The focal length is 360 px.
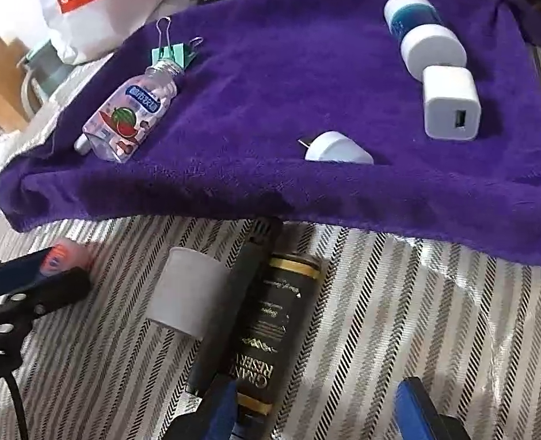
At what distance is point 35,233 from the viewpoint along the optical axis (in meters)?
0.24

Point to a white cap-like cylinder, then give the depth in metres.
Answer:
(186, 296), 0.134 metres

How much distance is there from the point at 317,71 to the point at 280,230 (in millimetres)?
124

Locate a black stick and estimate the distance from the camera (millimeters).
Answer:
(235, 304), 133 millimeters

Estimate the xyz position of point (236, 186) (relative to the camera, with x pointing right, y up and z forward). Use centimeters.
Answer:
(-1.4, 1.4, 14.4)

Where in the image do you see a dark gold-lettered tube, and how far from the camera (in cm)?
(272,334), 12.6 cm

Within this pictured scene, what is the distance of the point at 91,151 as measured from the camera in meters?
0.26

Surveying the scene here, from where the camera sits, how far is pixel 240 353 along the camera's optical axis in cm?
12.4

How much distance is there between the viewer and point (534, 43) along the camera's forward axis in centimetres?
19.3

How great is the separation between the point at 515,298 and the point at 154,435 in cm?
16.2

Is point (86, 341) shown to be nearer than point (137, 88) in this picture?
Yes

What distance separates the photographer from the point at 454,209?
0.365 ft

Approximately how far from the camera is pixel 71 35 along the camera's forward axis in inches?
14.92

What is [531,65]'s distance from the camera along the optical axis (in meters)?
0.14

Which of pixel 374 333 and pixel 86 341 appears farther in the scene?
pixel 86 341

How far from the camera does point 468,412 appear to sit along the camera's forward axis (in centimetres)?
9.5

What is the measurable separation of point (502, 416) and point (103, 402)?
0.17m

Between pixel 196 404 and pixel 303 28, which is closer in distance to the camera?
pixel 196 404

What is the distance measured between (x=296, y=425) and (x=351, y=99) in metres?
0.17

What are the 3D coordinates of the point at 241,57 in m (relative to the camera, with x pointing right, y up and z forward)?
(-0.026, 0.130, 0.262)
